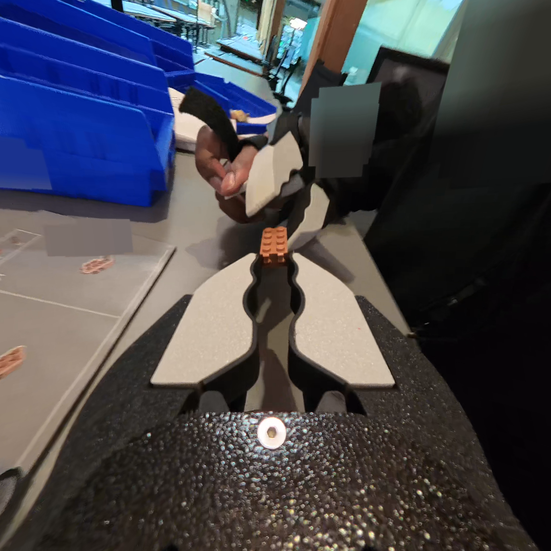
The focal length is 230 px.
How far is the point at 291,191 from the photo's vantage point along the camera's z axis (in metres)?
0.225

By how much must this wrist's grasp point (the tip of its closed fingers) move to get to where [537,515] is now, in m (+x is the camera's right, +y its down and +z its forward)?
(0.170, 0.166, 0.006)

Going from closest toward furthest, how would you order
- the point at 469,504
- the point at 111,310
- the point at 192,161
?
the point at 469,504
the point at 111,310
the point at 192,161

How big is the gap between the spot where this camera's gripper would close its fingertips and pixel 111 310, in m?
0.133

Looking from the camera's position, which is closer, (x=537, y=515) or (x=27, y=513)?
(x=27, y=513)

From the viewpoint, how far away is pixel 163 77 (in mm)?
334

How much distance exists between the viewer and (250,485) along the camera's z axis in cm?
4.2

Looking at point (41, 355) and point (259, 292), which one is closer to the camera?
point (41, 355)

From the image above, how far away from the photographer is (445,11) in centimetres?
285.8

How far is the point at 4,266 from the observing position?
0.573 feet

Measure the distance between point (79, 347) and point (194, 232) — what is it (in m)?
0.156

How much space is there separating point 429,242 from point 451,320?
0.093 meters

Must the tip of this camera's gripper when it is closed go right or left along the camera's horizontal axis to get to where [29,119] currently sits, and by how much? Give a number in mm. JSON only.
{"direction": "left", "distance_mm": 198}

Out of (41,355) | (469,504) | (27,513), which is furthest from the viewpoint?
(41,355)

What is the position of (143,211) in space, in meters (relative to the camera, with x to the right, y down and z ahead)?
(-0.153, -0.075, 0.268)

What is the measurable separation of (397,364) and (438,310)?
21.6 cm

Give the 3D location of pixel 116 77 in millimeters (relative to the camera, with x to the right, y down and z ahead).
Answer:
(-223, -277, 324)

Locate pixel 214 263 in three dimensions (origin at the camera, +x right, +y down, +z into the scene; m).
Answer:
(-0.064, -0.013, 0.244)

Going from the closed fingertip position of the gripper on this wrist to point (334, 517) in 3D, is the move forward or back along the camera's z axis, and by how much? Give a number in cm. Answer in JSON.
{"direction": "back", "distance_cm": 10.4}

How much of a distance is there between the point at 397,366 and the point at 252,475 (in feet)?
0.156

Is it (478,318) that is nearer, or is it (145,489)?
(145,489)

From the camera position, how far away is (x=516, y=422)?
16.6cm

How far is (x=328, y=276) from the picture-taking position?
0.345 ft

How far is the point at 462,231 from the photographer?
0.781ft

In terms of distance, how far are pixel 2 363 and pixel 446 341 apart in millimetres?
335

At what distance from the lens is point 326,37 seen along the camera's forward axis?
48.45 inches

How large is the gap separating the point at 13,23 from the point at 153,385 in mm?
477
